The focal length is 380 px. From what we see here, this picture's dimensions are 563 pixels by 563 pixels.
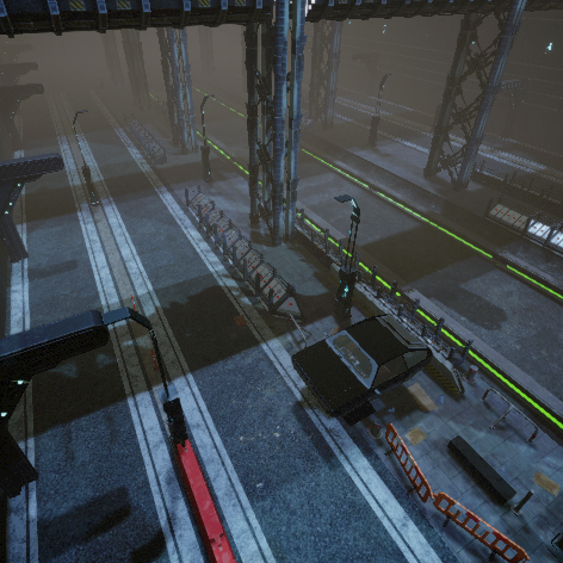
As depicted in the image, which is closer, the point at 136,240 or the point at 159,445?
the point at 159,445

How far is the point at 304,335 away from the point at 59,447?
895cm

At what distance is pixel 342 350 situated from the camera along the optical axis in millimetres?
12685

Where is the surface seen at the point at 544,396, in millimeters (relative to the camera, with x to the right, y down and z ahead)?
(9042, 3904, 14020)

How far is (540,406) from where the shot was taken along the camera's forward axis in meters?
14.2

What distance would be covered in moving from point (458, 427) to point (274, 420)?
5724 mm

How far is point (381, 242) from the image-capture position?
22638mm

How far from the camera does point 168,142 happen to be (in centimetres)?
3241

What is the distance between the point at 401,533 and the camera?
1030 centimetres

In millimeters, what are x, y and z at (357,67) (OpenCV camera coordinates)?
(9519, -27139, 46802)

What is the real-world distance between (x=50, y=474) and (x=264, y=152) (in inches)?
577

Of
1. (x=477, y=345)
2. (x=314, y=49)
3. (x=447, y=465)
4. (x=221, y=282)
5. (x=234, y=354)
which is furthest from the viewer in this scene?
(x=314, y=49)

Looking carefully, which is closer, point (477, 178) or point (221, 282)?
point (221, 282)

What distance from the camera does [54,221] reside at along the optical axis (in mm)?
21637

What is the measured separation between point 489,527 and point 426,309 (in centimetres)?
899

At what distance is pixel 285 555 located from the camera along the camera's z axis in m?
9.82

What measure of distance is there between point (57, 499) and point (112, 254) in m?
11.6

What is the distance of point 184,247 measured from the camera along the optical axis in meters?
19.9

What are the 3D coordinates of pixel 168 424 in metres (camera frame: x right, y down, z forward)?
(-3.26, 4.06, 11.16)

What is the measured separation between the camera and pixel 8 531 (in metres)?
9.87

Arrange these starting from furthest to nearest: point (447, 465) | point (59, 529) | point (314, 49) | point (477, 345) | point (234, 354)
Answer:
point (314, 49) → point (477, 345) → point (234, 354) → point (447, 465) → point (59, 529)

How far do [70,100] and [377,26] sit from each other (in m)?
37.3
